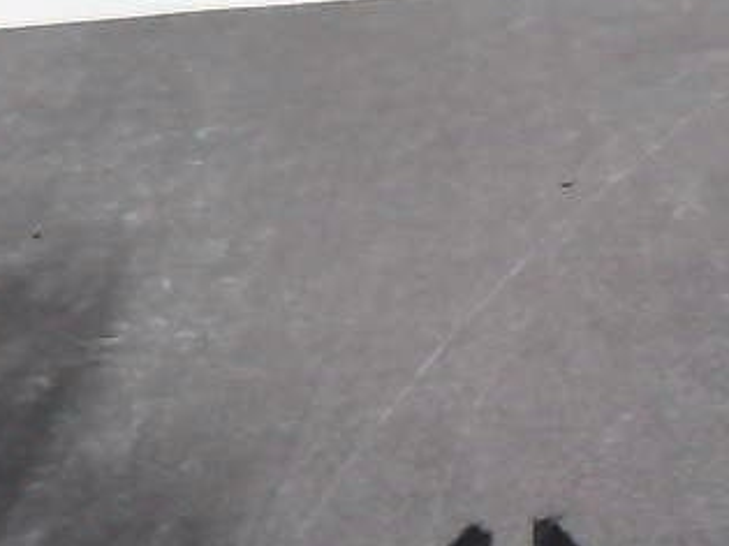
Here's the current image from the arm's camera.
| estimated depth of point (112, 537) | 12.0 in. |
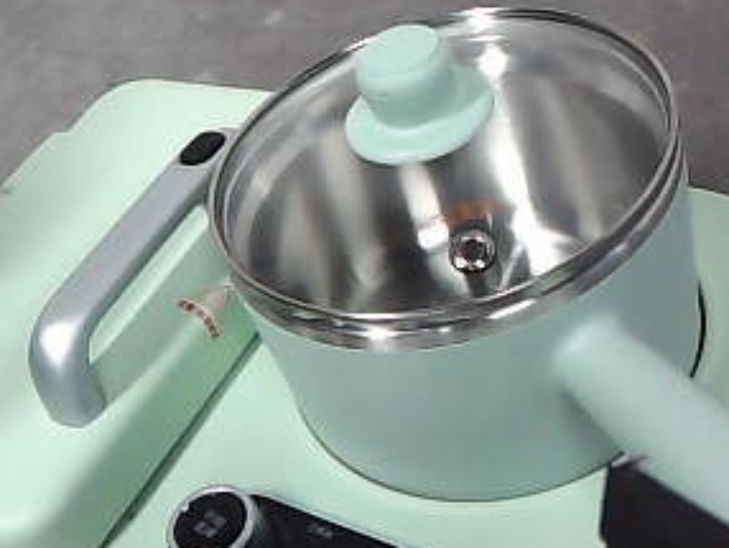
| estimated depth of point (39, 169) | 21.9 in. |
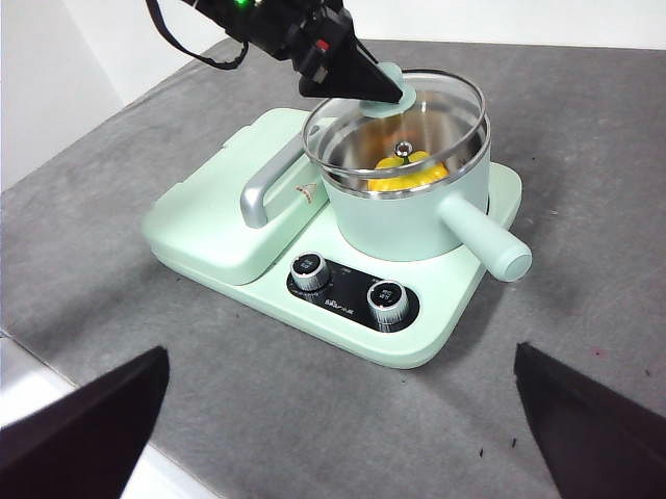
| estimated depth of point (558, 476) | 4.1 in. |
